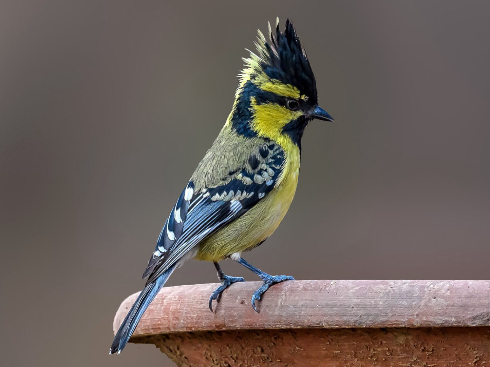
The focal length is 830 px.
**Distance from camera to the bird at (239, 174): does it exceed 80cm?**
No.

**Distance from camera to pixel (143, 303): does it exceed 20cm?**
Yes.

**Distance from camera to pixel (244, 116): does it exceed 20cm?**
Yes.

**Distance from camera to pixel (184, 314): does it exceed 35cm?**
No.

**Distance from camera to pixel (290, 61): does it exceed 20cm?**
Yes.

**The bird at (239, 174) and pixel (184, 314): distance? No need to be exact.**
0.07m.

